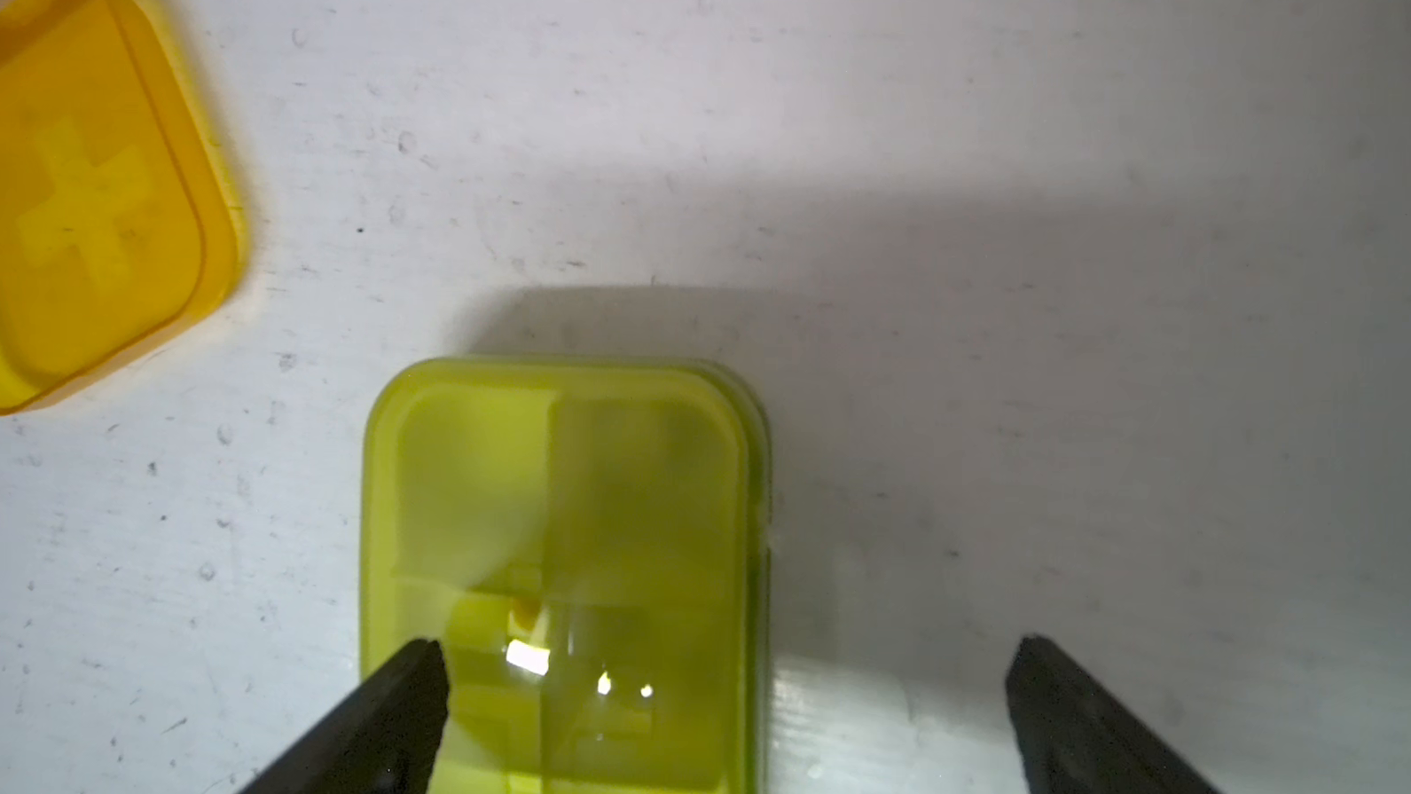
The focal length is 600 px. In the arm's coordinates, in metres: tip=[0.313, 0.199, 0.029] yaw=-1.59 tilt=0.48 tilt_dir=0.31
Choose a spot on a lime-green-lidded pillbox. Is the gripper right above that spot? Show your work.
Lime-green-lidded pillbox: pixel (567, 489)
Where the gripper would land: (736, 663)
Gap right in the picture ≈ -0.029 m
Gap up in the picture ≈ 0.025 m
Picture right, in the arm's axes = (cos(yaw), sin(yaw)) = (cos(-1.59), sin(-1.59)) = (-0.019, -1.000)
Picture up, in the arm's axes = (-sin(yaw), cos(yaw)) = (1.000, -0.019)
Move = gap right × picture right + gap up × picture up = -0.029 × (-0.019, -1.000) + 0.025 × (1.000, -0.019) = (0.026, 0.029) m
New position = tip + move = (0.313, 0.199) + (0.026, 0.029) = (0.339, 0.228) m
Length of the move = √(0.026² + 0.029²) = 0.039 m
Lined up (within 0.02 m)? 0.039 ≥ 0.02, so no
